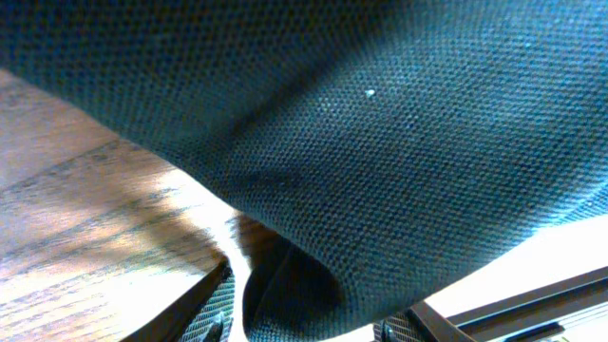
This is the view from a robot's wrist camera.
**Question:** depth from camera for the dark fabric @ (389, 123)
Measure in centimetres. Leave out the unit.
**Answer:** 5.2

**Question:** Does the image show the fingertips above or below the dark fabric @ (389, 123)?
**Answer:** below

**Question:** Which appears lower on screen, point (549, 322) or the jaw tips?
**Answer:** point (549, 322)

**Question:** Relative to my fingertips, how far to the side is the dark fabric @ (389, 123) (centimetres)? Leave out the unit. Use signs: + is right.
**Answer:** +1.5

